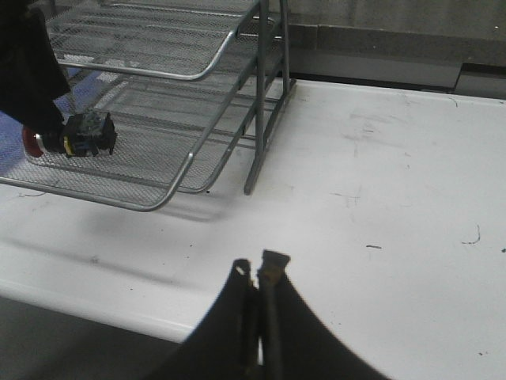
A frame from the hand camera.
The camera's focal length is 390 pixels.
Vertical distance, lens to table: 32.6 centimeters
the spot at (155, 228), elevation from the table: 0.0 centimeters
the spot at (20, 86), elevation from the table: 18.4 centimeters
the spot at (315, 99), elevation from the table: 0.0 centimeters
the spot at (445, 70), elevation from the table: 4.0 centimeters
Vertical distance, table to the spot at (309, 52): 5.1 centimeters
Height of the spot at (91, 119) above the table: 12.1 centimeters
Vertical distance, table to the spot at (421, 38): 8.9 centimeters
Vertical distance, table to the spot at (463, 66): 4.9 centimeters
